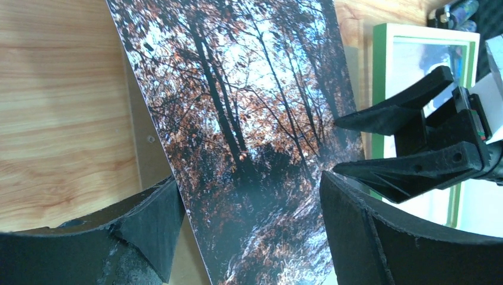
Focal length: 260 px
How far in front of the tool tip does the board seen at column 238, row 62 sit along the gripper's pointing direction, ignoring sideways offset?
0.105 m.
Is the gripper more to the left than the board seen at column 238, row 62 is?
No.
